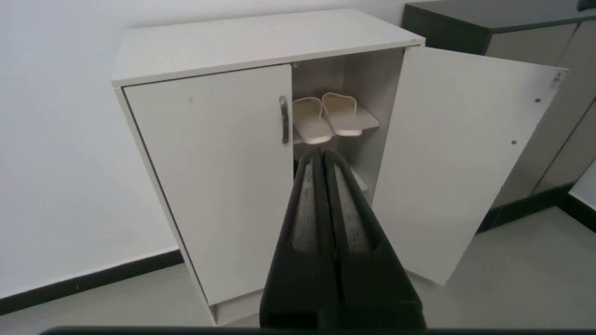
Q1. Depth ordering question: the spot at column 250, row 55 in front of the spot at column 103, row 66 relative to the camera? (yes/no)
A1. Yes

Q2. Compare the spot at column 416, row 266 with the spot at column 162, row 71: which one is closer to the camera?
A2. The spot at column 162, row 71

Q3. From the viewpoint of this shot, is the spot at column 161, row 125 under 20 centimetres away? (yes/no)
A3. No

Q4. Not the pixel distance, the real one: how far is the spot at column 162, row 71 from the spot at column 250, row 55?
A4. 12.0 centimetres

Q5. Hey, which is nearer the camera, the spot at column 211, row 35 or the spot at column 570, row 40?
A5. The spot at column 211, row 35

